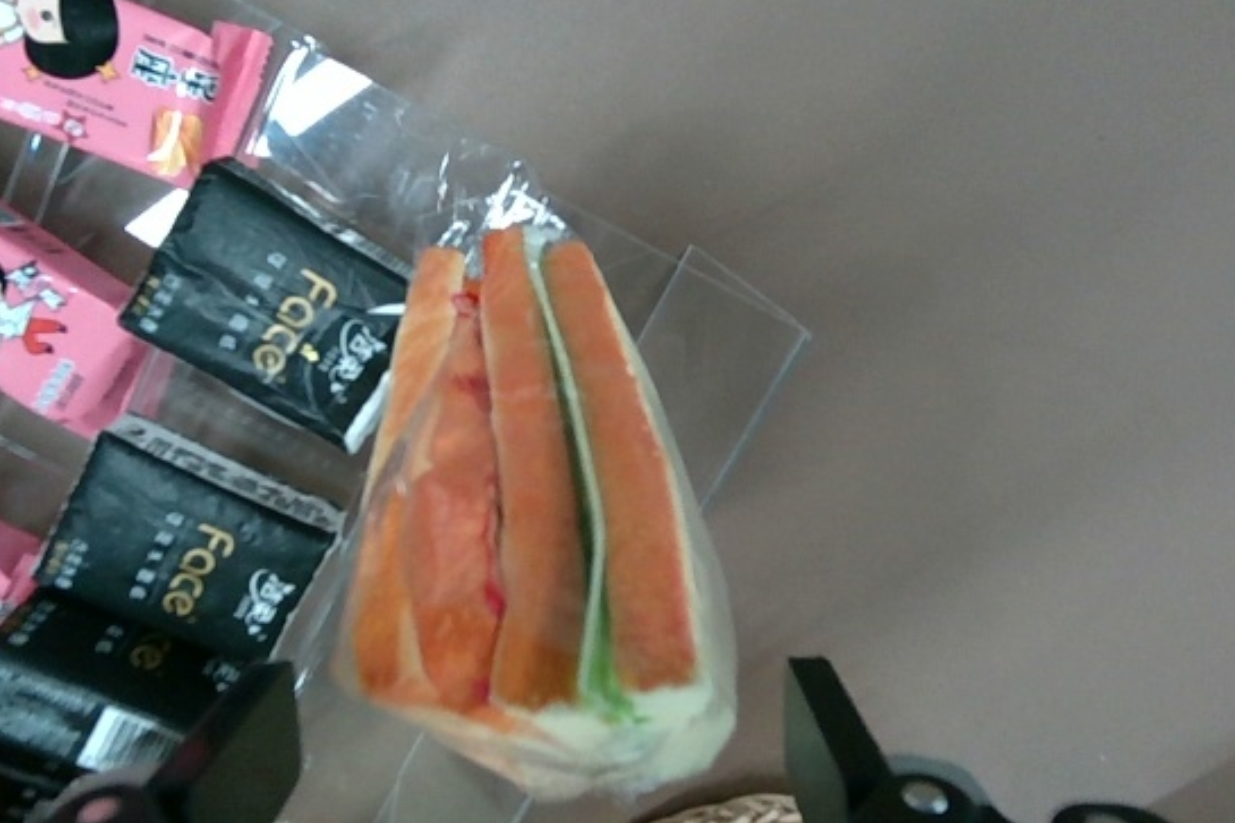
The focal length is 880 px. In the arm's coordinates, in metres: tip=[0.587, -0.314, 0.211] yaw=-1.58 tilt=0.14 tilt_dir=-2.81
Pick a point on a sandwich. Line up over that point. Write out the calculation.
Sandwich: pixel (531, 518)
Where the gripper would land: (548, 670)
Error right in the picture ~ -0.001 m
Error up in the picture ~ 0.034 m
Picture right, in the arm's axes = (cos(yaw), sin(yaw)) = (cos(-1.58), sin(-1.58)) = (-0.009, -1.000)
Picture up, in the arm's axes = (-sin(yaw), cos(yaw)) = (1.000, -0.009)
Move = error right * picture right + error up * picture up = -0.001 * (-0.009, -1.000) + 0.034 * (1.000, -0.009) = (0.034, 0.001) m
Goal = tip + move = (0.587, -0.314) + (0.034, 0.001) = (0.621, -0.313) m
Distance to move = sqrt(0.034**2 + 0.001**2) = 0.034 m
Lined up before the move (within 0.02 m)? 0.034 >= 0.02, so no
